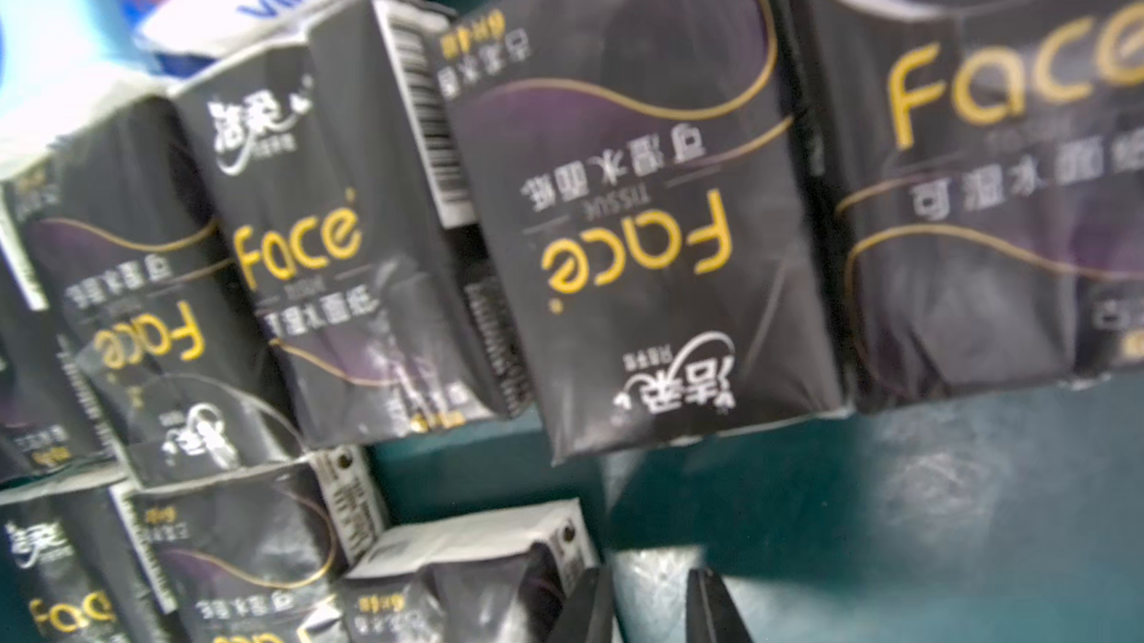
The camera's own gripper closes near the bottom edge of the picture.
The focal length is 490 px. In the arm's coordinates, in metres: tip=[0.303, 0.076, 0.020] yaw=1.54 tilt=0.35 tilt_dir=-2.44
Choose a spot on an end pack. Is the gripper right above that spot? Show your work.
End pack: pixel (468, 623)
Spot straight below the gripper: (631, 607)
Gap right in the image: about -0.028 m
Gap up in the image: about 0.000 m
Image right, in the arm's axes = (cos(yaw), sin(yaw)) = (cos(1.54), sin(1.54)) = (0.031, 1.000)
Image up, in the arm's axes = (-sin(yaw), cos(yaw)) = (-1.000, 0.031)
Move = gap right * image right + gap up * image up = -0.028 * (0.031, 1.000) + 0.000 * (-1.000, 0.031) = (-0.001, -0.028) m
Goal = tip + move = (0.303, 0.076) + (-0.001, -0.028) = (0.302, 0.048) m
Distance to move = sqrt((-0.001)^2 + (-0.028)^2) = 0.028 m
Lined up (within 0.02 m)? 0.028 >= 0.02, so no
